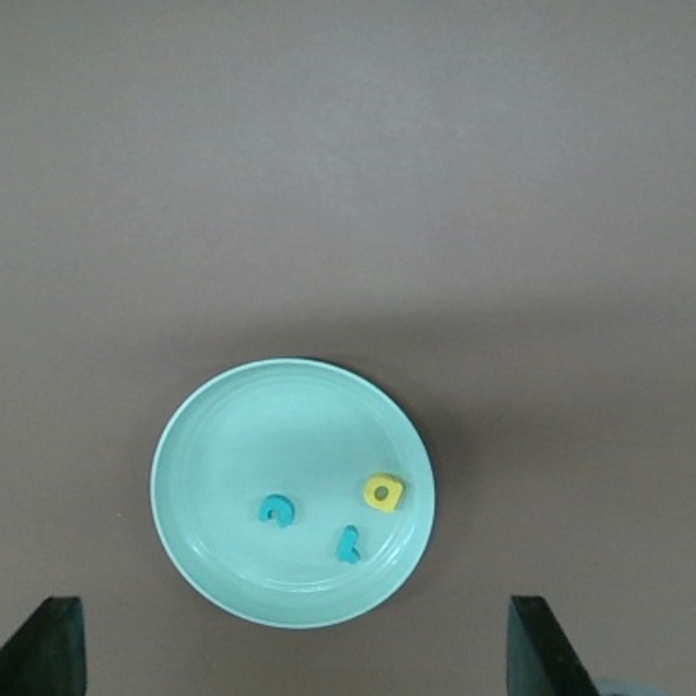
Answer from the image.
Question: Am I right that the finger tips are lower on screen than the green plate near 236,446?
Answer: yes

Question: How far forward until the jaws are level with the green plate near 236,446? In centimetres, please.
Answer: about 34.9 centimetres

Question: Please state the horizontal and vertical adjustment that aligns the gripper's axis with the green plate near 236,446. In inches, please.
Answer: 2.6 inches to the left / 1.7 inches down

